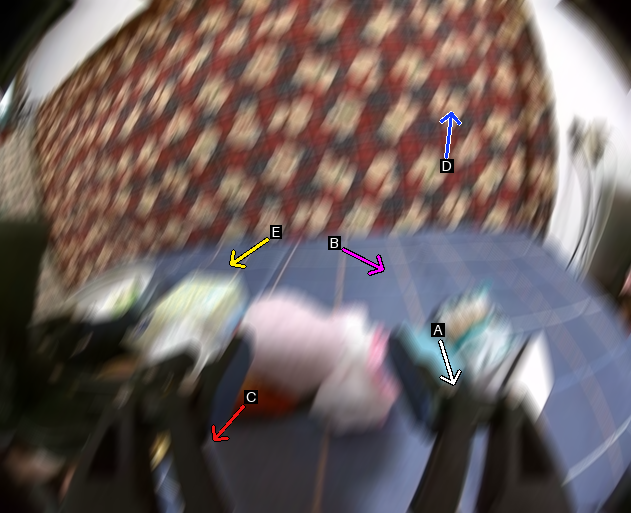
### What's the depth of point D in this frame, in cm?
Roughly 33.0 centimeters.

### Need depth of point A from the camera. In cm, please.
The depth is 7.2 centimeters.

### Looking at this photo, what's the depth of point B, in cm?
Around 34.8 centimeters.

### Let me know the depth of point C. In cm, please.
It's roughly 14.5 centimeters from the lens.

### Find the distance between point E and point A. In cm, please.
It comes to 41.8 centimeters.

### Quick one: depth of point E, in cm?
Estimated at 43.0 centimeters.

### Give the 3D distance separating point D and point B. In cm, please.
I'd say 33.2 centimeters.

